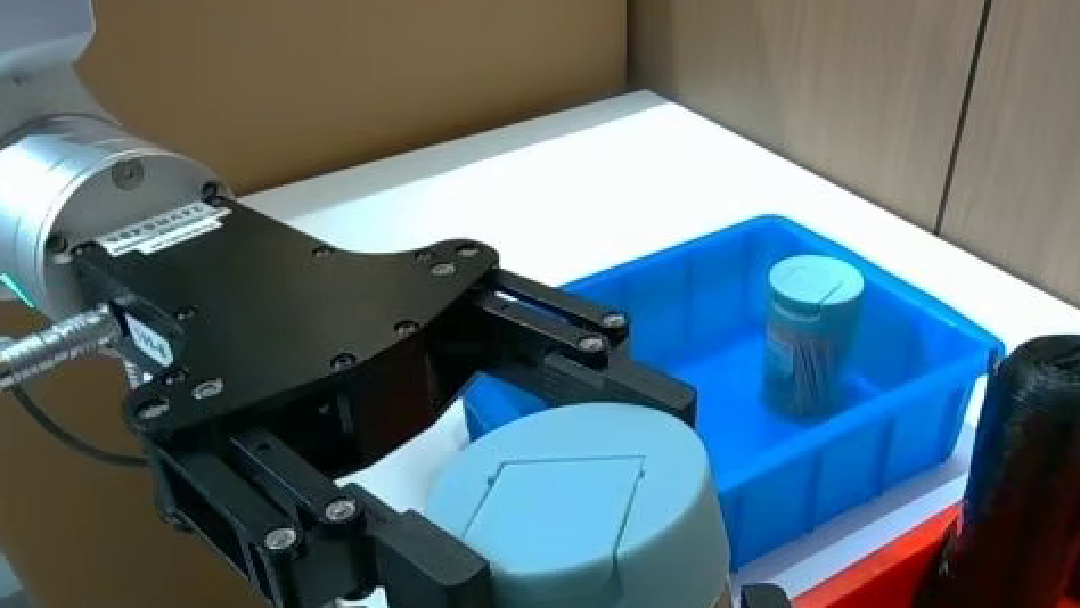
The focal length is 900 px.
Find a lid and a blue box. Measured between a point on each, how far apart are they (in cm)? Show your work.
Lid: at (591, 511), depth: about 13.8 cm
Blue box: at (789, 472), depth: about 39.7 cm
Difference across the image: about 10.9 cm
Depth difference = 39.7 - 13.8 = 25.9 cm
Distance = sqrt(difference across the image^2 + depth difference^2) = sqrt(10.9^2 + 25.9^2) = 28.1 cm
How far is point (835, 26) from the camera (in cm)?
67.5
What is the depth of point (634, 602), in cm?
13.2
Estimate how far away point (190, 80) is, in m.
0.710
